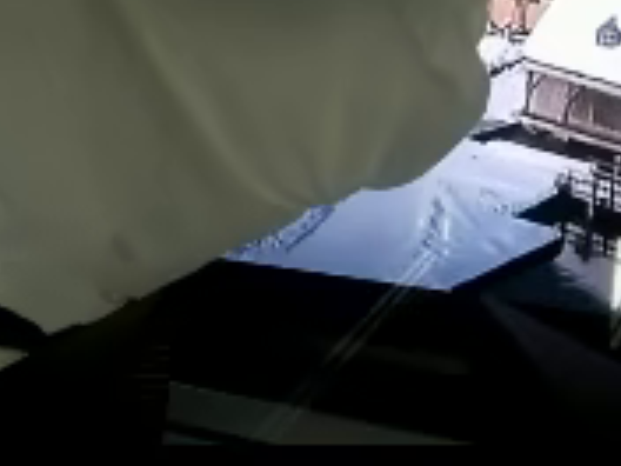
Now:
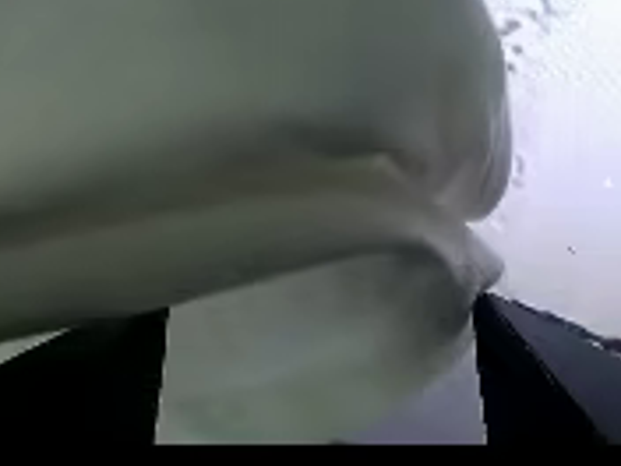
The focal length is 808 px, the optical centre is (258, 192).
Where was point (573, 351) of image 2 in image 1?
on the gripper
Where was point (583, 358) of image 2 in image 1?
on the gripper
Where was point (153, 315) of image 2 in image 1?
on the gripper
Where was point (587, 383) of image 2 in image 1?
on the gripper
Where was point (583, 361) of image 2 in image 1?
on the gripper
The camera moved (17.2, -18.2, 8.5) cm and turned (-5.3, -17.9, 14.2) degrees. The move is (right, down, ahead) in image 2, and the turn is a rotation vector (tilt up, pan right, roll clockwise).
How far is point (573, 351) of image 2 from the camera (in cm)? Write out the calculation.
Same point in image 1: it moves with the camera, so can't triangulate
Depth by eye ≈ 13.1 cm
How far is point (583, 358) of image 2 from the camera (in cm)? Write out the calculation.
Same point in image 1: it moves with the camera, so can't triangulate
Depth by eye ≈ 12.8 cm
